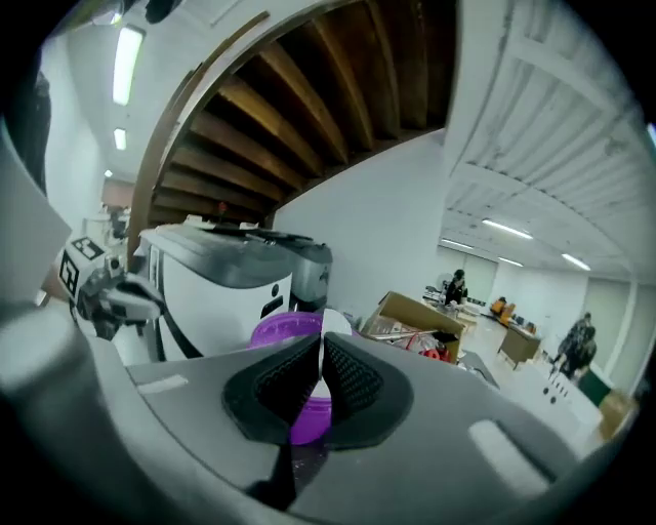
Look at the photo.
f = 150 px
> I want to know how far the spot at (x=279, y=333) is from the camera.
About 0.217 m.
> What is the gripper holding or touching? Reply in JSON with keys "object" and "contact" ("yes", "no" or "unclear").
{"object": "purple object", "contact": "unclear"}
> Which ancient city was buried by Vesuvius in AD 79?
Pompeii
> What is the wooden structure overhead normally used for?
It looks like a staircase, which people use to walk between floors.
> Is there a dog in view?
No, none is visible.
